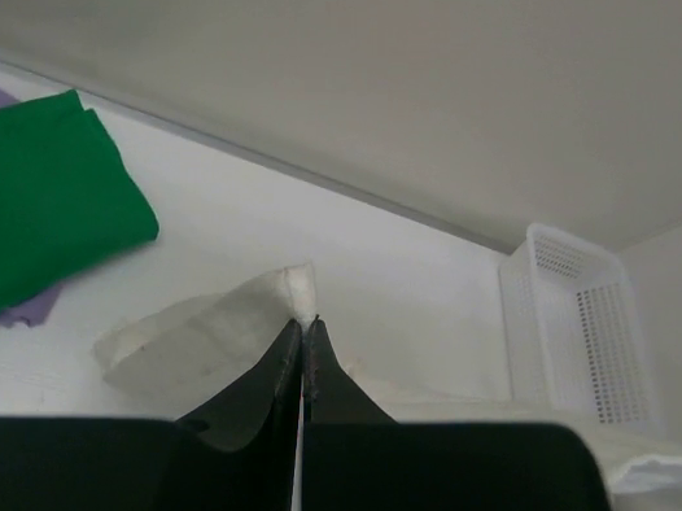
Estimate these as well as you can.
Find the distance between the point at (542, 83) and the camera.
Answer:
The camera is 615 mm from the point at (542, 83).
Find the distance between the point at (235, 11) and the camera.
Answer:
The camera is 540 mm from the point at (235, 11).
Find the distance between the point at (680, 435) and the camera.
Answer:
The camera is 826 mm from the point at (680, 435).
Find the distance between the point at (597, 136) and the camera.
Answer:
The camera is 698 mm from the point at (597, 136).
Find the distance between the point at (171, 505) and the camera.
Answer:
The camera is 34 mm from the point at (171, 505).
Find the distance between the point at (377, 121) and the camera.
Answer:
The camera is 691 mm from the point at (377, 121).
